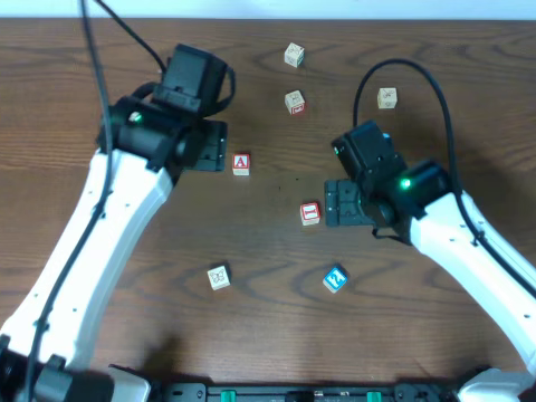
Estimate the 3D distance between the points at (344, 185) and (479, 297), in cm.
27.1
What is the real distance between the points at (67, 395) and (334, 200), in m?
0.445
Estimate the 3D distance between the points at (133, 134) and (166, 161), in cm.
3.8
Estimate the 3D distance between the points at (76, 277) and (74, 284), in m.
0.006
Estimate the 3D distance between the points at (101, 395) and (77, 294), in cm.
10.8
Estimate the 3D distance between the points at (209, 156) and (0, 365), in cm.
32.9
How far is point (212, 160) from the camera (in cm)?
65.4
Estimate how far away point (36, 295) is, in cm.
40.8
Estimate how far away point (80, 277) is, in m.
0.414
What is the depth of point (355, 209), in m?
0.711
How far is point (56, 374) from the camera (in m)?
0.383
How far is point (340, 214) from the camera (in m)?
0.710
